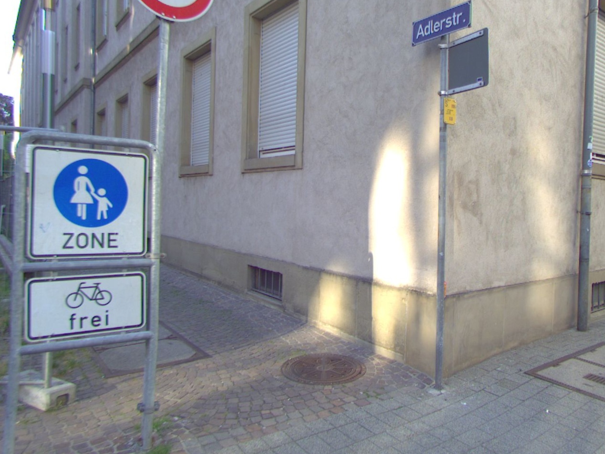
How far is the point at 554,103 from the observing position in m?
4.95

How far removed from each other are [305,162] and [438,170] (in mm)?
2159

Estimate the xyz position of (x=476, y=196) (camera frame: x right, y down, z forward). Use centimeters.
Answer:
(160, -27, 421)

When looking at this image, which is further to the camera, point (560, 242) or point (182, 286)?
point (182, 286)

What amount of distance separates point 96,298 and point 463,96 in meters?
6.00

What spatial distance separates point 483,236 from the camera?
4.29 metres

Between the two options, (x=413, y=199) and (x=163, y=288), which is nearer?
(x=413, y=199)

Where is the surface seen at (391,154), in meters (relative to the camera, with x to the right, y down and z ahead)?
(0.87, -0.67, 4.51)

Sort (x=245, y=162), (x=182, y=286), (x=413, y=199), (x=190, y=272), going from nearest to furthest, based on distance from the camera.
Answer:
(x=413, y=199) < (x=245, y=162) < (x=182, y=286) < (x=190, y=272)

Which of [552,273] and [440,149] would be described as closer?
[440,149]

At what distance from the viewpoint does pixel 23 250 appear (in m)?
2.67

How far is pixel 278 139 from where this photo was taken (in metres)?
6.69

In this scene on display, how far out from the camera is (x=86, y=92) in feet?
54.3

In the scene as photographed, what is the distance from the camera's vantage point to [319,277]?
551cm

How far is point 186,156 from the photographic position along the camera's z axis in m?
9.39

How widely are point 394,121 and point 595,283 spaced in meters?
3.47

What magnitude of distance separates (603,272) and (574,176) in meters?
1.43

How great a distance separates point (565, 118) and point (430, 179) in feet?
7.28

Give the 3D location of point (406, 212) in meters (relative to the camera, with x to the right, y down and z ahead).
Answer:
(0.98, -0.13, 4.37)

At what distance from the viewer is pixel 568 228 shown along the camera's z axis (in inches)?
207

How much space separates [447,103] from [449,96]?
0.26m

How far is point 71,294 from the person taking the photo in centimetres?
750

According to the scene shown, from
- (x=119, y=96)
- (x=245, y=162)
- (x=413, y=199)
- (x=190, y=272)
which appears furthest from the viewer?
(x=119, y=96)
